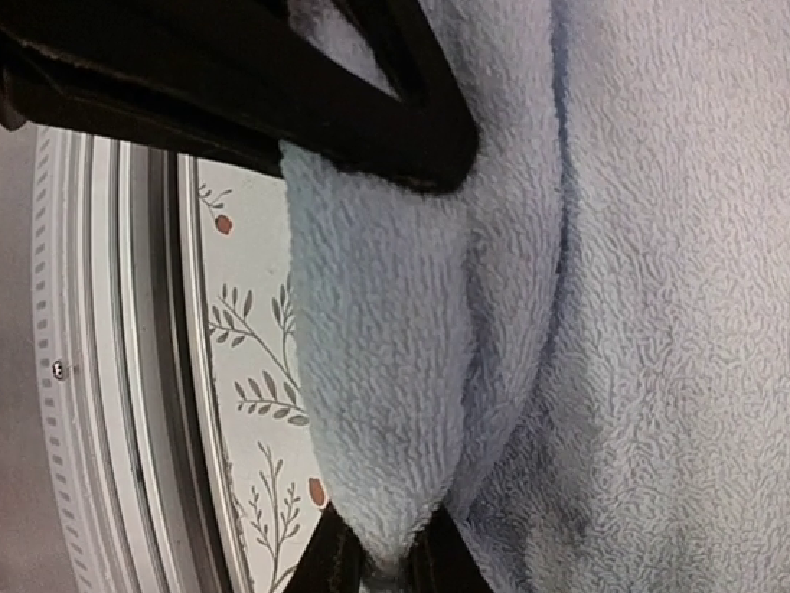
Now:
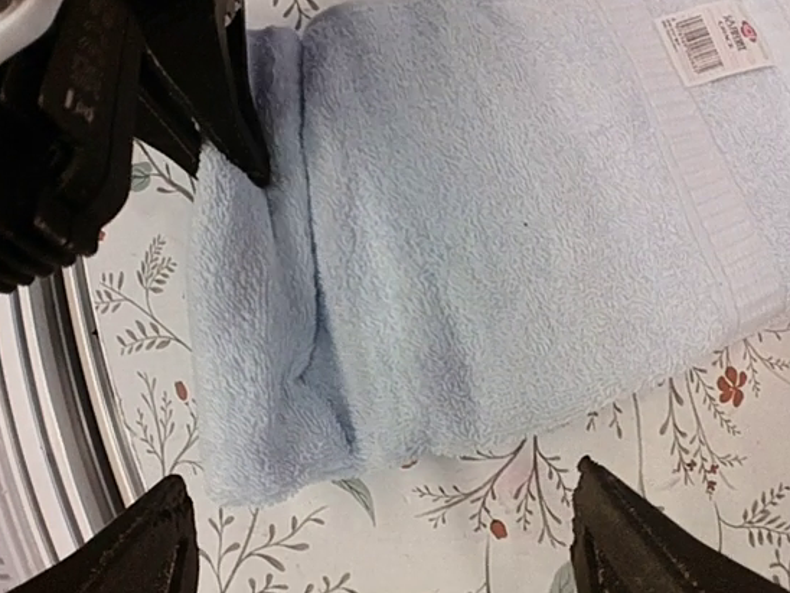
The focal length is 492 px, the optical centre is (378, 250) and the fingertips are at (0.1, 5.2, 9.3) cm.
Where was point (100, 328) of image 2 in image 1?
[214, 359]
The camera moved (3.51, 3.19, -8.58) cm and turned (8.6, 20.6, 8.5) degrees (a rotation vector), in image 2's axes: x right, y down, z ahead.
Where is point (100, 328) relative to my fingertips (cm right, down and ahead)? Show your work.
Match in image 1: (214, 359)
Lens distortion: large, but it has little effect on this depth
Corrected for the turn = (214, 359) rotated by (-8.6, -20.6, -8.5) degrees = (-7, 520)
Shift in y = 520 − 328 = 192 px
Pixels from centre = 520 − 250 = 270 px
Depth = (focal length × move down − pixels from centre × move ahead) ÷ shift = (492 × 3.19 − 270 × (-8.58)) ÷ 192 = (1569.48 − (-2316.6)) ÷ 192 = 3886.08 ÷ 192 = 20.2 cm
Right of the camera ≈ -12.9 cm
Down from the camera ≈ 3.6 cm
From the fingertips = (right, down, depth) − fingertips = (-12.9, 3.6, 20.2) − (0.1, 5.2, 9.3) = (-13.0, -1.6, 10.9) cm
Would the fingertips close on that exact spot? no
